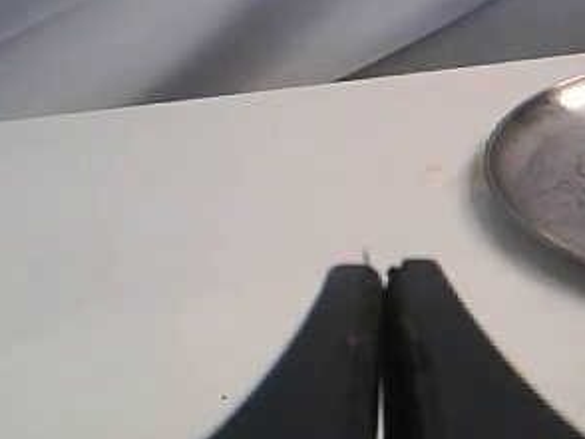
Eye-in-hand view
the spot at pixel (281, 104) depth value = 67.3 centimetres
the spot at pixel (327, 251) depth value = 49.2 centimetres
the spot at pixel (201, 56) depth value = 84.8 centimetres
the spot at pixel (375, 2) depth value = 85.7 centimetres
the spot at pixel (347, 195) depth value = 55.4 centimetres
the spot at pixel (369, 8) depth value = 85.8 centimetres
